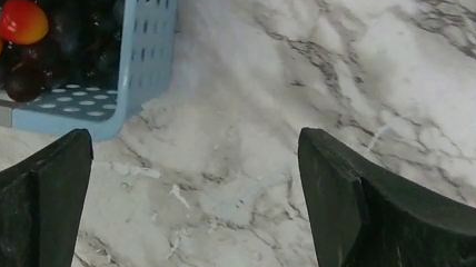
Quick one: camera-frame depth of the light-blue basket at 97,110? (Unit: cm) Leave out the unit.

23

